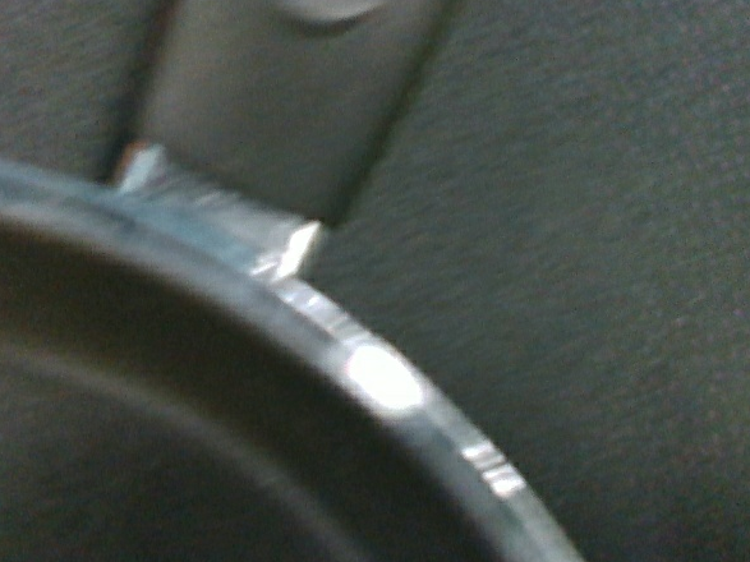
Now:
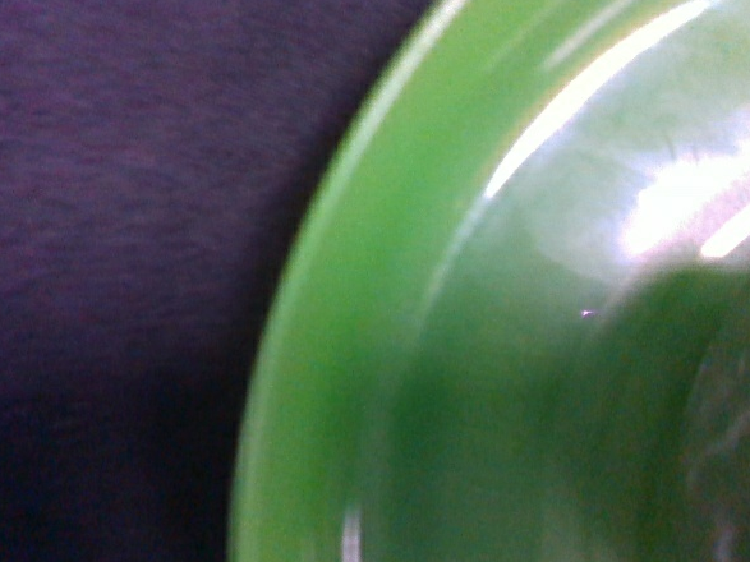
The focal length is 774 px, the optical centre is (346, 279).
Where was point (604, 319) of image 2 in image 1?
out of view
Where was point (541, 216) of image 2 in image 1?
out of view
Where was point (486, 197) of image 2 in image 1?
out of view
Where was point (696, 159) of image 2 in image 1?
out of view
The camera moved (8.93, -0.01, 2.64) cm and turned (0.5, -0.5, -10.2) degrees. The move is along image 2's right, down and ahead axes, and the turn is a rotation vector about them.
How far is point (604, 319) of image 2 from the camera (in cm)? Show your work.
In image 1: out of view, so can't triangulate
Estimated depth ≈ 9.6 cm
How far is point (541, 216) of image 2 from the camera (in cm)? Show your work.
In image 1: out of view, so can't triangulate
Estimated depth ≈ 9.5 cm
